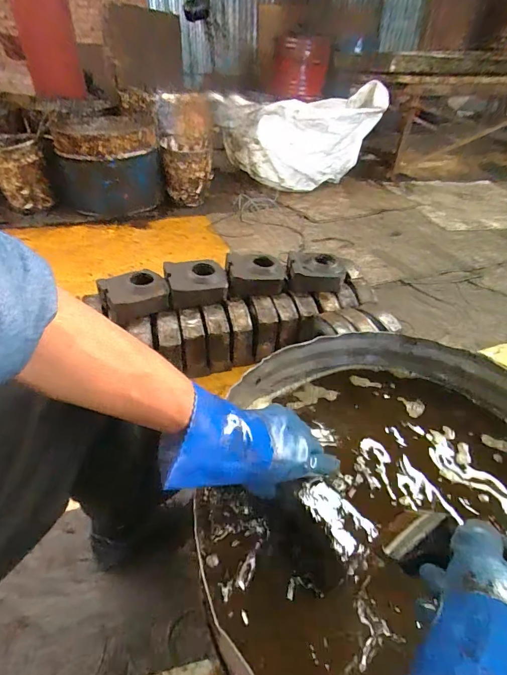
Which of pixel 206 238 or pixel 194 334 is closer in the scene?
pixel 194 334

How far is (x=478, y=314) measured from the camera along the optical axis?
1490 mm

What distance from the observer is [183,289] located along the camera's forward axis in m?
1.140

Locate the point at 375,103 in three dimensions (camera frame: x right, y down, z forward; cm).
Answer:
(71.5, -137.5, 218.0)

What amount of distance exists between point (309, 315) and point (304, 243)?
97.2 centimetres

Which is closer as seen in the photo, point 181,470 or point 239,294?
point 181,470

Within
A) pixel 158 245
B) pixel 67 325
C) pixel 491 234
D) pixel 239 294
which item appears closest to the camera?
pixel 67 325

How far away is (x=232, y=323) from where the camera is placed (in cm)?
112.1

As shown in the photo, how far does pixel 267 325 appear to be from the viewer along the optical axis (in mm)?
1132

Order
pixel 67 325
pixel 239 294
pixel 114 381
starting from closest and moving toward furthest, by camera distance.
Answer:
1. pixel 67 325
2. pixel 114 381
3. pixel 239 294

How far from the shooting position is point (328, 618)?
0.433 metres

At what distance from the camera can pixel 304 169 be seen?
2489 mm

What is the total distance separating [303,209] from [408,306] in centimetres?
113.6

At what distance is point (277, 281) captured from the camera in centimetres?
122.3

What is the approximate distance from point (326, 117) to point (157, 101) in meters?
1.014

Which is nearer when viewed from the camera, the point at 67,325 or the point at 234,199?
the point at 67,325

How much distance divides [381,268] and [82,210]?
1.740m

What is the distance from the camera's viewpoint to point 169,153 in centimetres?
205.2

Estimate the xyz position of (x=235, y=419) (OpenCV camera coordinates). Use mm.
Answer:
(-20, 92, 417)

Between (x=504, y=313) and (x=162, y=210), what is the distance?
1.885m

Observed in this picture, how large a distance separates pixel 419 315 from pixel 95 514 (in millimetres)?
1403

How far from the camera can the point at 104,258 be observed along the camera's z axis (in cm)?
196.3

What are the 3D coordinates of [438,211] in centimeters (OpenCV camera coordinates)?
(122.7, -83.2, 245.5)
